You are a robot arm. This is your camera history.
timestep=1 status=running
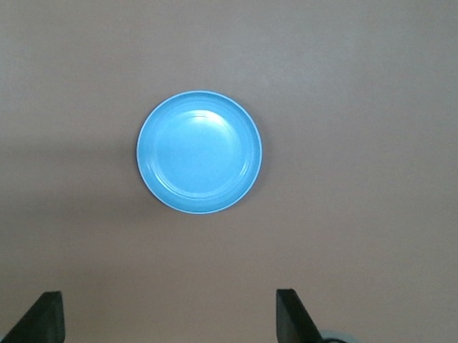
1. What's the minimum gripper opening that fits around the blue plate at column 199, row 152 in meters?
The estimated width of the blue plate at column 199, row 152 is 0.198 meters.
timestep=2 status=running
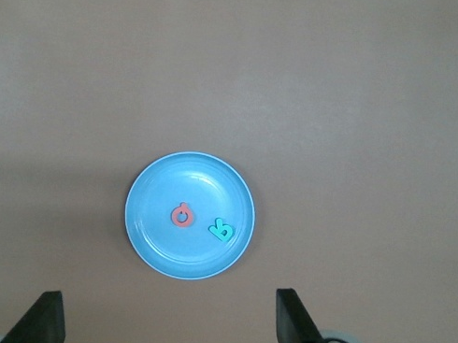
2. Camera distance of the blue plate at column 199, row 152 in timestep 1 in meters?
Relative to the camera, the blue plate at column 199, row 152 in timestep 1 sits at a depth of 0.589 meters.
